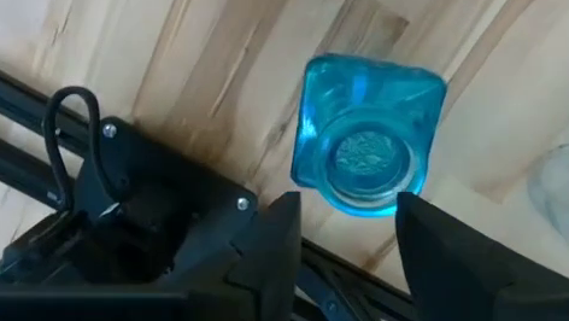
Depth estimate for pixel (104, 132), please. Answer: 27.9 cm.
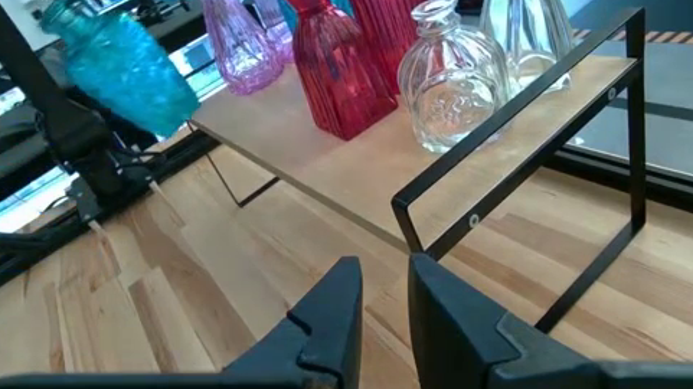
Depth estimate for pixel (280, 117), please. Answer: 43.0 cm.
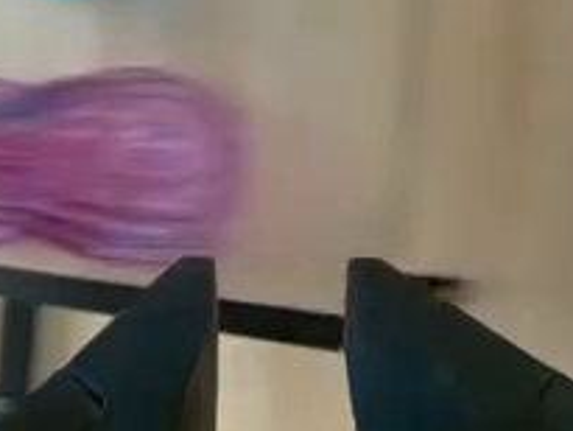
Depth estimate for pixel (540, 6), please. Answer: 42.2 cm.
